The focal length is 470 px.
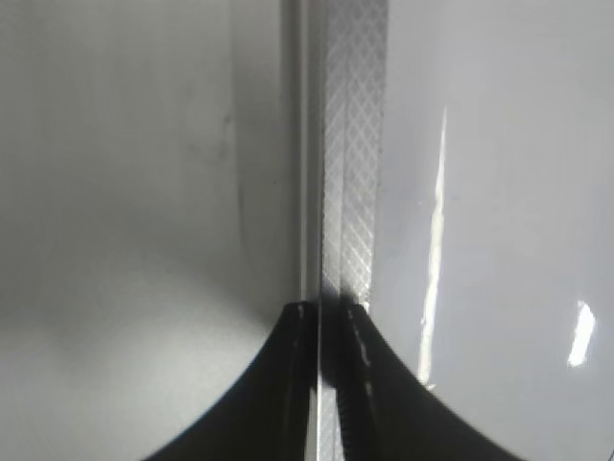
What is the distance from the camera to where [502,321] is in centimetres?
15.0

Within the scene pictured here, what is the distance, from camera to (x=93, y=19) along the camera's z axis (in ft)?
0.307

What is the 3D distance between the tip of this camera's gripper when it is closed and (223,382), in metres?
0.033

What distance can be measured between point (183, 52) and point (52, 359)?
0.261 ft

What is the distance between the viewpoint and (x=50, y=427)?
0.123 metres

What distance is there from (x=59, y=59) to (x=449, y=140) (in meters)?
0.092

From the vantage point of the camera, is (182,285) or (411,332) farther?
(411,332)

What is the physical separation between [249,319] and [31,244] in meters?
0.055

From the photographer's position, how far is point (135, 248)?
11.0 cm

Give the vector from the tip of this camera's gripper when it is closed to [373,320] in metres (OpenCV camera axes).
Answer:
(0.016, -0.005, 0.016)

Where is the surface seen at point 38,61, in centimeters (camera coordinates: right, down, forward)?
(-5.2, -3.0, 9.3)

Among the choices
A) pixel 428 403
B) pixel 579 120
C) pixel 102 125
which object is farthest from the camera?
pixel 579 120

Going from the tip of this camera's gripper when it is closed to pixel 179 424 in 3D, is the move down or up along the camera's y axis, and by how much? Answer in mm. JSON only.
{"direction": "down", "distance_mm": 25}

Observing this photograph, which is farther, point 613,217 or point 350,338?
point 613,217

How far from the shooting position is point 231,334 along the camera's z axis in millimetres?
127

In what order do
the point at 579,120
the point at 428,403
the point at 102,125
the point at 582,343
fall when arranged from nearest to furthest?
1. the point at 428,403
2. the point at 102,125
3. the point at 579,120
4. the point at 582,343

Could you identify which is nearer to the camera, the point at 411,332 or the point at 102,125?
the point at 102,125

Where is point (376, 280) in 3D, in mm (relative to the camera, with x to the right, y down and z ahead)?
(19, 18, 131)

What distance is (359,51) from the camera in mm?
104

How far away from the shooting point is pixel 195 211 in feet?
0.365

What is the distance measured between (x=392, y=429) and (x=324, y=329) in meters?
0.047

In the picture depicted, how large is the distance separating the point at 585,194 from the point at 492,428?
0.088 m

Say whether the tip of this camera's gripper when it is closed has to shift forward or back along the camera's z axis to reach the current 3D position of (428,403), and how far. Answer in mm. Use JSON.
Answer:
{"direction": "back", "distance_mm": 43}

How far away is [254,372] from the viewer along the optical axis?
0.287 feet

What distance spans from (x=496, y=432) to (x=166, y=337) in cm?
12.4

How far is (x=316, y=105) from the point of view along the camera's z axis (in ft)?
0.353

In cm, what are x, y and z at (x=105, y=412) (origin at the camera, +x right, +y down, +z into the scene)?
(-5.3, 5.2, 12.5)
